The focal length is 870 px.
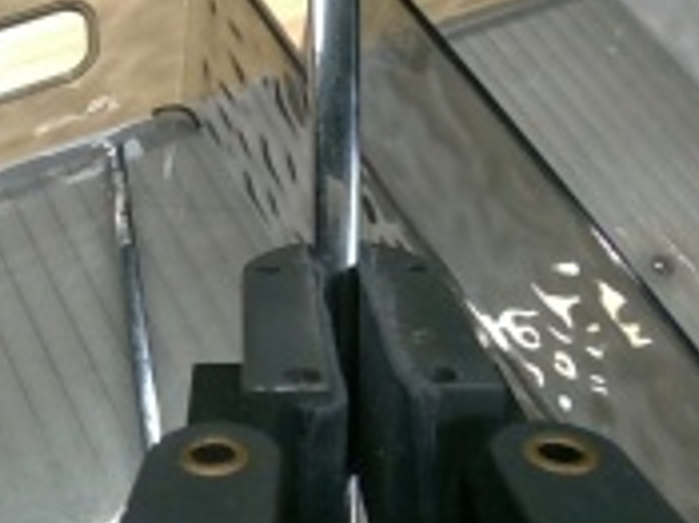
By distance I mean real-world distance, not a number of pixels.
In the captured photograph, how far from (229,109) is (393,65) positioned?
0.171 feet

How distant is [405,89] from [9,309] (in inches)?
5.25

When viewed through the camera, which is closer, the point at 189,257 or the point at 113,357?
the point at 113,357

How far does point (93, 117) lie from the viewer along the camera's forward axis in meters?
0.28

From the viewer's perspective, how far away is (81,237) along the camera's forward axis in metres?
0.26

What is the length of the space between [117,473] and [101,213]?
0.277ft

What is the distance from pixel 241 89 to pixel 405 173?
57 mm

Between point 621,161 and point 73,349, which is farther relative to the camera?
point 621,161

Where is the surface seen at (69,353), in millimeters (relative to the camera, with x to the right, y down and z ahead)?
(-81, 27, 245)

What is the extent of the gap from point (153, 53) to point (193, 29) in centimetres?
1.6

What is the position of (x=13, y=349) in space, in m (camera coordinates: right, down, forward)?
(-0.097, 0.025, 0.242)

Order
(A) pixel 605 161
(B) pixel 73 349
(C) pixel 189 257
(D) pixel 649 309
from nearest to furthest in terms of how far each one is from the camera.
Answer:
(D) pixel 649 309 < (B) pixel 73 349 < (C) pixel 189 257 < (A) pixel 605 161

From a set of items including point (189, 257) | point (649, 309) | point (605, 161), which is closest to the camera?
point (649, 309)

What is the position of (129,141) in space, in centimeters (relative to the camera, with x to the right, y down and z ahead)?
(-7.4, -4.0, 28.6)

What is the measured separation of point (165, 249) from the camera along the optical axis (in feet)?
0.88

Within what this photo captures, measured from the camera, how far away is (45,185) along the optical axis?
271 millimetres

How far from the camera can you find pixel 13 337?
0.799ft

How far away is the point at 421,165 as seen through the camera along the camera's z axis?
0.27 meters

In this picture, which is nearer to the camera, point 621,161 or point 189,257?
point 189,257

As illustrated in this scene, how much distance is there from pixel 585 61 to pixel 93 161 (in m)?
0.20

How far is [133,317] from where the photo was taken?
0.25m

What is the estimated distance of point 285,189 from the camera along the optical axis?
255 mm

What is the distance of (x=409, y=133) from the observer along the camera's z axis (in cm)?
26.4
